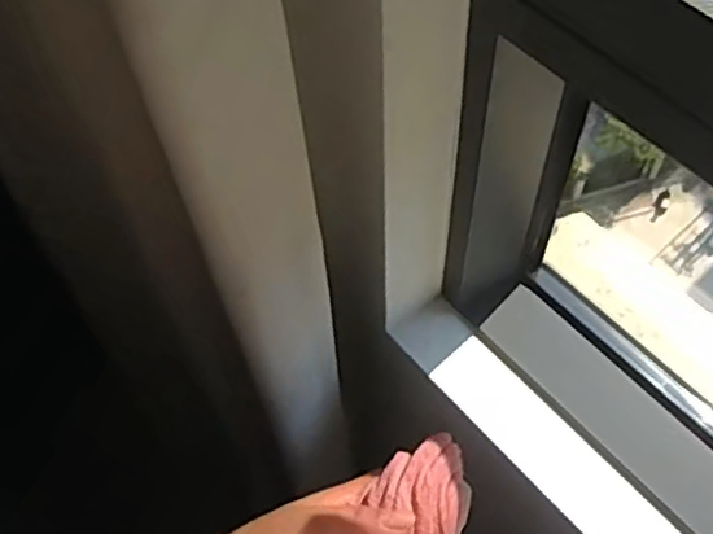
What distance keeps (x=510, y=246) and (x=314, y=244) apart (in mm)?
254

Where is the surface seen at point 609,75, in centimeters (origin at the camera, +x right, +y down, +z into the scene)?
(16.1, -12.1, 49.5)

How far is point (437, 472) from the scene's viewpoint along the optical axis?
1.309 feet

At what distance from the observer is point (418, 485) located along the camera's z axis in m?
0.393

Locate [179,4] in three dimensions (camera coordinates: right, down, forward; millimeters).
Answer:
(-83, -123, 371)

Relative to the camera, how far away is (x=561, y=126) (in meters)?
0.636

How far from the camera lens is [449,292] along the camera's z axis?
80.6cm

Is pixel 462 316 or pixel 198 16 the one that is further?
pixel 462 316

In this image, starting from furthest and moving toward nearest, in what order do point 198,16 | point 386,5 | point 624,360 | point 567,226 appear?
point 567,226 > point 624,360 > point 386,5 > point 198,16

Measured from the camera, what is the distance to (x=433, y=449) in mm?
404

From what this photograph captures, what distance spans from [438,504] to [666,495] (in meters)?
0.482

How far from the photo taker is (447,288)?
80.0 centimetres

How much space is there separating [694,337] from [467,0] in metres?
0.495

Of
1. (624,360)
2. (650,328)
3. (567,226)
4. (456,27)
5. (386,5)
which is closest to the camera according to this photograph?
(386,5)

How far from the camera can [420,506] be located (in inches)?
15.33

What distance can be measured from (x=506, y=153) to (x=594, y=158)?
0.214 metres

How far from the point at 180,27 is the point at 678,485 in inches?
26.47

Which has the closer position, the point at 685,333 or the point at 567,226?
the point at 685,333

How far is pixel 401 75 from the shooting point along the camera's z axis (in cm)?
53.0

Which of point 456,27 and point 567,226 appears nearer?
point 456,27

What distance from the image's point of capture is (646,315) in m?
0.842

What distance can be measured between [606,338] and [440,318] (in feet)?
0.556

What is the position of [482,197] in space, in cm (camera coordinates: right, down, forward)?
(12.4, -6.8, 75.9)
